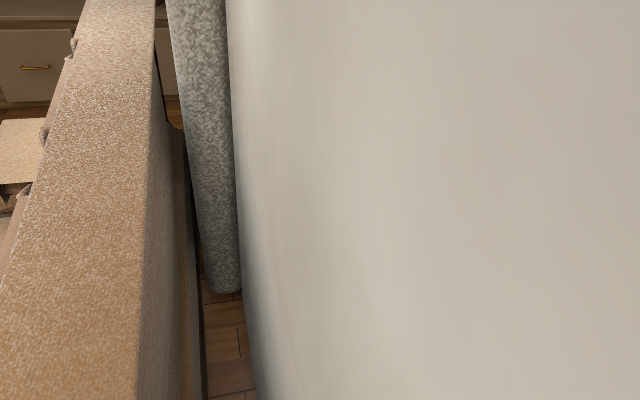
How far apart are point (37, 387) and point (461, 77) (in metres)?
0.676

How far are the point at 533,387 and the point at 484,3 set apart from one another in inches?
4.12

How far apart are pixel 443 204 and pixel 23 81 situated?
10.126 ft

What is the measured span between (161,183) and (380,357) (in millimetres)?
1062

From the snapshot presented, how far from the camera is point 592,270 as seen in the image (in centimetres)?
9.5

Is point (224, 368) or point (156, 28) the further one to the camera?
point (156, 28)

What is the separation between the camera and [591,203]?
0.306 feet

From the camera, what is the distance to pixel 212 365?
1647 mm

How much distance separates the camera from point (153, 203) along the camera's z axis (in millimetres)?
1056

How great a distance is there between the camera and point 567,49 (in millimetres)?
95

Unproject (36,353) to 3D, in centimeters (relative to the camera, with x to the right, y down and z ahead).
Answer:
(-39.6, 21.5, 61.5)

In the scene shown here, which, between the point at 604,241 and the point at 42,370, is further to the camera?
the point at 42,370

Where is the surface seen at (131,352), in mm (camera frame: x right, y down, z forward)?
(-269, 218, 628)

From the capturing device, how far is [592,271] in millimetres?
95

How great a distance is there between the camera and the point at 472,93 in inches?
5.12

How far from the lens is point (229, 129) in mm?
1296

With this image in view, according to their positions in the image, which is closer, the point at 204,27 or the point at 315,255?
the point at 315,255

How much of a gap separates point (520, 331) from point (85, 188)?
900 millimetres

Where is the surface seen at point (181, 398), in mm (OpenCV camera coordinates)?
(-361, 517, 1147)

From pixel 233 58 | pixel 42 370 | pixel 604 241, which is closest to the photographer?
pixel 604 241

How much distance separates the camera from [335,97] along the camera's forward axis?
10.41 inches

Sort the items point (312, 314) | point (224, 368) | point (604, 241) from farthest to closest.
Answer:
point (224, 368) > point (312, 314) > point (604, 241)

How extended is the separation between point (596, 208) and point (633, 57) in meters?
0.030
